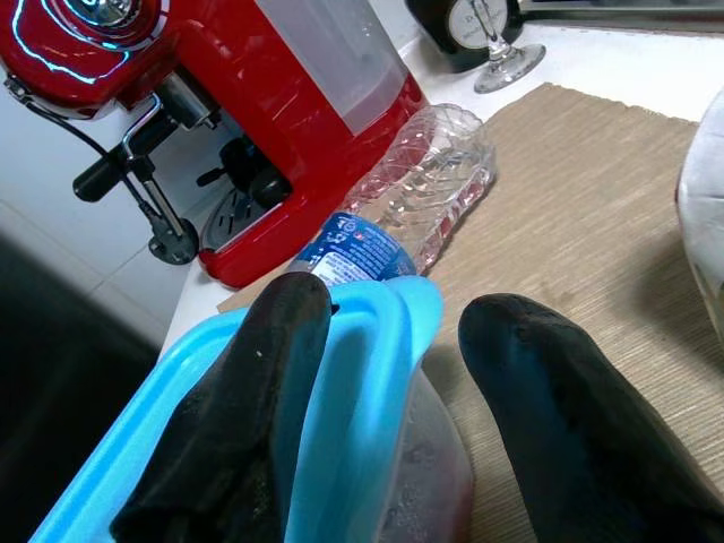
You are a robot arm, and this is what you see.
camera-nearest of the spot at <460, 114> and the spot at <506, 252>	The spot at <506, 252>
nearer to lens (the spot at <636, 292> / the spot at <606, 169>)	The spot at <636, 292>
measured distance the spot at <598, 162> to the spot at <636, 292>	4 inches
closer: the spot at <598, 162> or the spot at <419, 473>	The spot at <419, 473>
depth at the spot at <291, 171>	14 inches
